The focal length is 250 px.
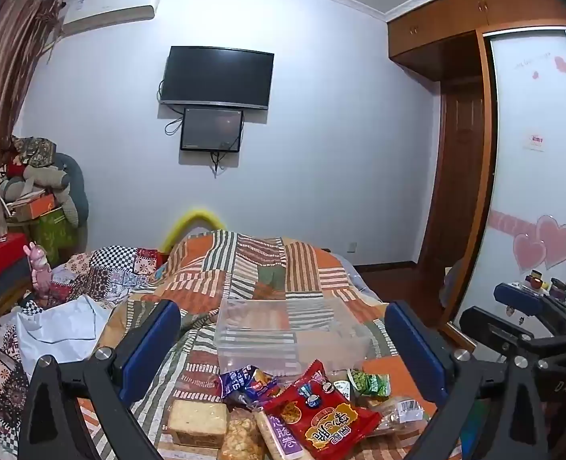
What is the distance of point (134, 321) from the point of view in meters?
0.434

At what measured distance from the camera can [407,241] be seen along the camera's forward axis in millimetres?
2307

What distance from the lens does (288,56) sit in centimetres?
147.2

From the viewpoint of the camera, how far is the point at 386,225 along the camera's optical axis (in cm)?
215.5

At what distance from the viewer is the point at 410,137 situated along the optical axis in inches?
76.88

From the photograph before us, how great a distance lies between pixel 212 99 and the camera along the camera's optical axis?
1375mm

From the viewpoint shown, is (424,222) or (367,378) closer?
(367,378)

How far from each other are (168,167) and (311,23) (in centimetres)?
155.8

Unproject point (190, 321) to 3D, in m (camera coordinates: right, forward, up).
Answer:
(-0.183, 0.440, -0.181)

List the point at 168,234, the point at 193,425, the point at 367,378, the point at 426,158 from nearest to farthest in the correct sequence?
the point at 193,425 < the point at 367,378 < the point at 168,234 < the point at 426,158

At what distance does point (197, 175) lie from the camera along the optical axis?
5.133 feet

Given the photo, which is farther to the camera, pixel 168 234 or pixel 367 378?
pixel 168 234

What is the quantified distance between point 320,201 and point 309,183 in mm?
178

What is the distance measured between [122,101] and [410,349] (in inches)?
74.06

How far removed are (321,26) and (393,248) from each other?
6.999 feet

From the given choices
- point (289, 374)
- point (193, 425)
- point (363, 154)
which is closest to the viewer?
point (193, 425)

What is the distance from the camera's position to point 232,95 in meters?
1.406

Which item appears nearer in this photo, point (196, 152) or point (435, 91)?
point (196, 152)

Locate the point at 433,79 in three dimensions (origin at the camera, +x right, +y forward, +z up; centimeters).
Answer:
(152.7, 180.9, 153.6)

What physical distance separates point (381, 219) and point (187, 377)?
2.091 metres

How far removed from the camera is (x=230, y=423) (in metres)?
0.223

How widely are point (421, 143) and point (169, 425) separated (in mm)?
2568

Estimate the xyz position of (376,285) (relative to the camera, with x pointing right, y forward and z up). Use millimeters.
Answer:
(806, 1987, -478)
